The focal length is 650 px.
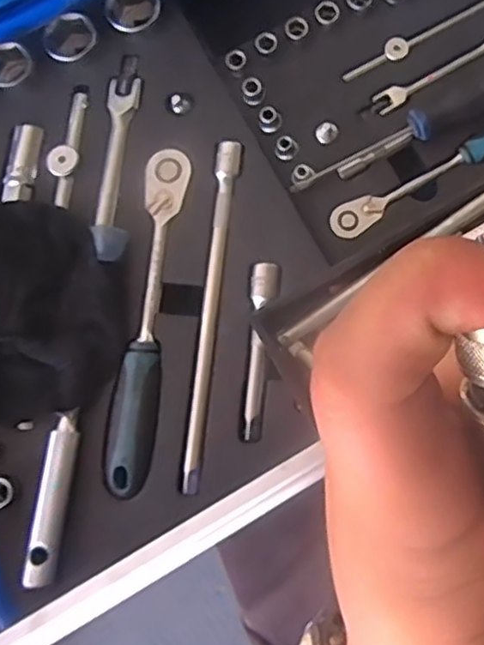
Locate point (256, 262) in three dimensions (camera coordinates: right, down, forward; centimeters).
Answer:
(1.2, -4.3, 46.6)

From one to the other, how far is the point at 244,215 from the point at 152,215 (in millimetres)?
66

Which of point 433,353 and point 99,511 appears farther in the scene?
point 99,511

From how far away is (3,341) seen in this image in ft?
1.552

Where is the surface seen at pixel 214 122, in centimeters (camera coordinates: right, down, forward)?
(-1.8, -14.9, 48.6)

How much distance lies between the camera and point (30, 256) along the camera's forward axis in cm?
48.4

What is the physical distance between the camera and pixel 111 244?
47.3 centimetres

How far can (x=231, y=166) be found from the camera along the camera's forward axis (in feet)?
1.562

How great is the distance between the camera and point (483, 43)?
18.22 inches

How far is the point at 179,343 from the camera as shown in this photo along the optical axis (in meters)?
0.469

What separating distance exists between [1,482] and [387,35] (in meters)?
0.417

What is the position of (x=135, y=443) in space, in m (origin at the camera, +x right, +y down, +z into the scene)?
(-0.069, 0.081, 0.463)

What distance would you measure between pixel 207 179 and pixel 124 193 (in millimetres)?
61

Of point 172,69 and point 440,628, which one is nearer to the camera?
point 440,628

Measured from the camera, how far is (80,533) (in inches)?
18.20

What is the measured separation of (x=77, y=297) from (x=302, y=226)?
0.161m

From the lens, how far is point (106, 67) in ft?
1.663

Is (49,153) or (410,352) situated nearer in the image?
(410,352)

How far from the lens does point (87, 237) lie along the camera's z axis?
1.573ft

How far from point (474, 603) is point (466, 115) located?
39.6cm

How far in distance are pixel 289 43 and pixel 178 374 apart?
25.9cm
